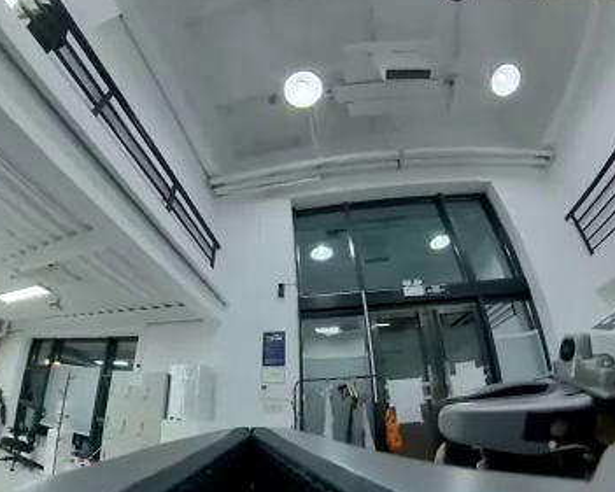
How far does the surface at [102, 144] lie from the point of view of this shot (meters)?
1.44 m
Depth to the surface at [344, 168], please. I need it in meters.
4.50 m
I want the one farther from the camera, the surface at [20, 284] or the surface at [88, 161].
the surface at [20, 284]
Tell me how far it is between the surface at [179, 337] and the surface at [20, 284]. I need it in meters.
2.47 m
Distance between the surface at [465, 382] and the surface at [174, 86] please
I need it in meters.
5.33 m
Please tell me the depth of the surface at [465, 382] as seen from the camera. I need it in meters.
2.93 m
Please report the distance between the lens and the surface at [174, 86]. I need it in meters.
3.11 m
